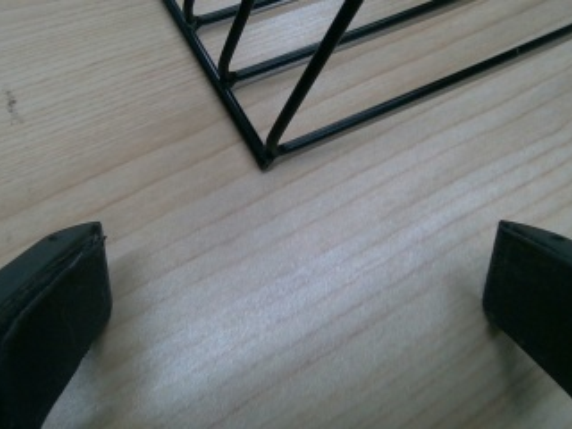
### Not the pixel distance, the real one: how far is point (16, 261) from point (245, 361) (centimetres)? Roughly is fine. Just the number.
5

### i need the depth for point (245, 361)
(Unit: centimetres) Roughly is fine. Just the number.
9

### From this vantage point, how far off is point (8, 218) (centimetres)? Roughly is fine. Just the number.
10

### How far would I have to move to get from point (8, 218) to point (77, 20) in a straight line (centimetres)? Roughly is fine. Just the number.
8

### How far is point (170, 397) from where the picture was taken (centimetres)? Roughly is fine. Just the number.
9

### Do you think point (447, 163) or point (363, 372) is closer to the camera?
point (363, 372)

